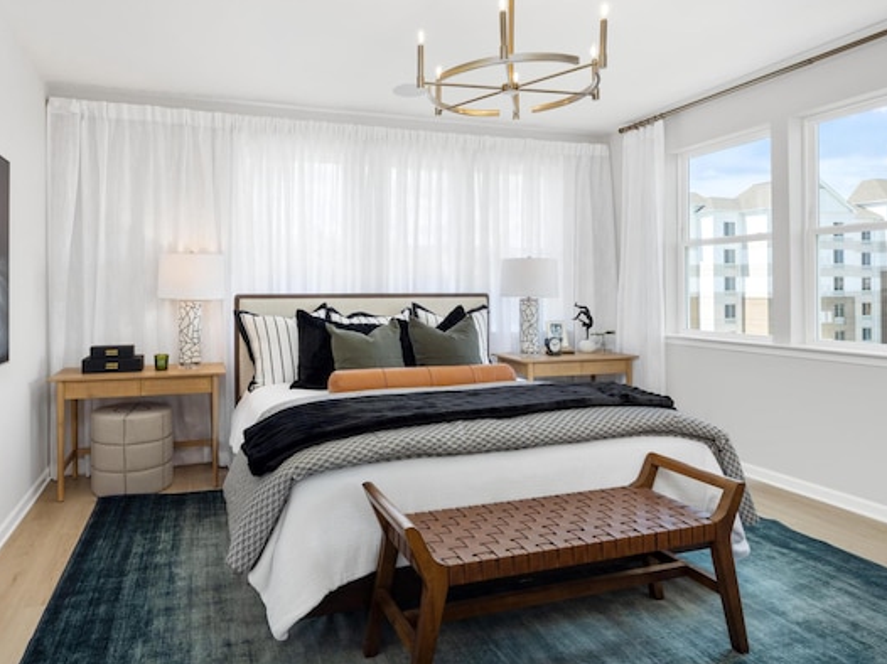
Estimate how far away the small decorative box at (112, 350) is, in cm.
375.0
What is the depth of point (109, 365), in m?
3.728
